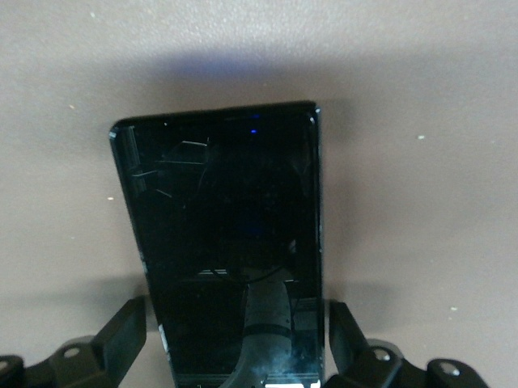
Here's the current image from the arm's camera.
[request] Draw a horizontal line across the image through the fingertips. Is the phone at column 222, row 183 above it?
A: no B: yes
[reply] B: yes
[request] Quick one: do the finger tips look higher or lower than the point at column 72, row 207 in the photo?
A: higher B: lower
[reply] B: lower
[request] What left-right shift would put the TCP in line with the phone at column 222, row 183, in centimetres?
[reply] Left: 0.3 cm.
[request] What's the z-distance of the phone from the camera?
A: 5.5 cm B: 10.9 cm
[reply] B: 10.9 cm
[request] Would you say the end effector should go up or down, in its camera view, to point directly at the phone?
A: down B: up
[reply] B: up
